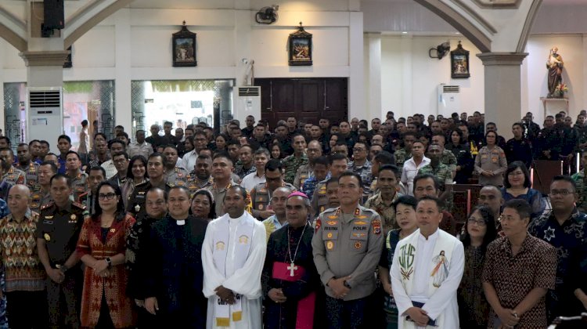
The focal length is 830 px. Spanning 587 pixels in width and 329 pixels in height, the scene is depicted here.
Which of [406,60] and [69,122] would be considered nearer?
[69,122]

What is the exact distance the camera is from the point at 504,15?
15.2 metres

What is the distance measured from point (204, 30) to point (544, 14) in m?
10.9

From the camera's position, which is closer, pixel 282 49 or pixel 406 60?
pixel 282 49

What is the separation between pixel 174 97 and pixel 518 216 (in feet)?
48.9

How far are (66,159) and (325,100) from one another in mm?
11804

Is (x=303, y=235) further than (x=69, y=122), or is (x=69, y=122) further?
(x=69, y=122)

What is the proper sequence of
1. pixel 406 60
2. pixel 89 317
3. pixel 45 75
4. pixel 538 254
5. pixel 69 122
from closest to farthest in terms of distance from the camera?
pixel 538 254 → pixel 89 317 → pixel 45 75 → pixel 69 122 → pixel 406 60

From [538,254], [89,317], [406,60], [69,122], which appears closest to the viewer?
[538,254]

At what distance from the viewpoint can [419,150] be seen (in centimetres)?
1055

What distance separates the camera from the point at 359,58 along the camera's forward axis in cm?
2055

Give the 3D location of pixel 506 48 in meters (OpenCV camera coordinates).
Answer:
(3.93, -2.13, 15.23)

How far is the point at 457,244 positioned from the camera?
5.75 m

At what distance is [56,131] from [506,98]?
8111mm

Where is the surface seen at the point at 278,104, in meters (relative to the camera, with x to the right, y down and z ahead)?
(-0.38, -1.49, 20.58)

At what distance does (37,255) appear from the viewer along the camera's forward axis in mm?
7094

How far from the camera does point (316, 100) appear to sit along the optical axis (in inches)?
816

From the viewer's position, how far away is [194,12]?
19.6 metres

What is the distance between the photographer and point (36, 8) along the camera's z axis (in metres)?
13.5

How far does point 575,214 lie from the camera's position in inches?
240

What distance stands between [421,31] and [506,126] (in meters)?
8.34

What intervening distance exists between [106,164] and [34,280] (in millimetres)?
3489

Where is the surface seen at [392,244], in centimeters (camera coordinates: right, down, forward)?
(74, 60, 616)
